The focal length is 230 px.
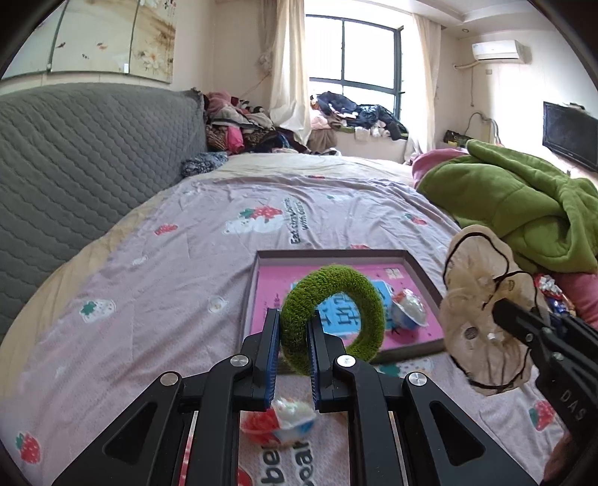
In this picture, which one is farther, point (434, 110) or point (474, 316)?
point (434, 110)

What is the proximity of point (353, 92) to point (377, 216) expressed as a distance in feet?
10.403

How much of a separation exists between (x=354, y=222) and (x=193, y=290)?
0.429m

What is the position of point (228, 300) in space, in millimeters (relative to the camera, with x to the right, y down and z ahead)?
(-105, 68, 348)

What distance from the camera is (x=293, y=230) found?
1.797ft

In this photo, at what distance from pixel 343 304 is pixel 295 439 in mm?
223

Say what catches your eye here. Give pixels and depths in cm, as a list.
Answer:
- fuzzy green scrunchie (336,318): 32.4 cm
- pink-lined tray (422,273): 37.4 cm

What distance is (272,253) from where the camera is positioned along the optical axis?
0.428 meters

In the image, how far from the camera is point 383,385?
2.53 inches

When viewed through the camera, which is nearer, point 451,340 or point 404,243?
point 451,340

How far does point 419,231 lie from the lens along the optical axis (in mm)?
550

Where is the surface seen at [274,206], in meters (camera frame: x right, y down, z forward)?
(-0.062, -0.145, 0.660)

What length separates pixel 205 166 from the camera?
116.0cm

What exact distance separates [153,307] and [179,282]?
2.79 inches

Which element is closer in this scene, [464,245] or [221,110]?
[464,245]

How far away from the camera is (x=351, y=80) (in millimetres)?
2604

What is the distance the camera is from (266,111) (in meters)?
2.179

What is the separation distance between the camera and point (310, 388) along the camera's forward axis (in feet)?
0.757
